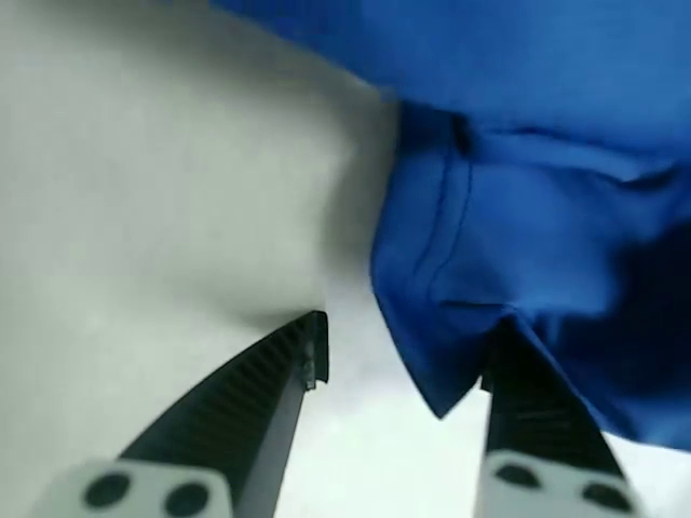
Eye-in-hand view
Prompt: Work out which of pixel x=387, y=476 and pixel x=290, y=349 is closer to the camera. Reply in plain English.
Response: Measured from the camera, the closer of pixel x=387, y=476 and pixel x=290, y=349 is pixel x=290, y=349.

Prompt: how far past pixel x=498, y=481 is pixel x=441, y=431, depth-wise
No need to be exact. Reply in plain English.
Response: The depth of pixel x=441, y=431 minus the depth of pixel x=498, y=481 comes out to 5 cm.

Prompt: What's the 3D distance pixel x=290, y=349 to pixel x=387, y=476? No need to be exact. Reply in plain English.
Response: As the crow flies, pixel x=290, y=349 to pixel x=387, y=476 is 5 cm.

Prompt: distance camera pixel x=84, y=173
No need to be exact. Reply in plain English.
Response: Measured from the camera, pixel x=84, y=173 is 11 cm away.

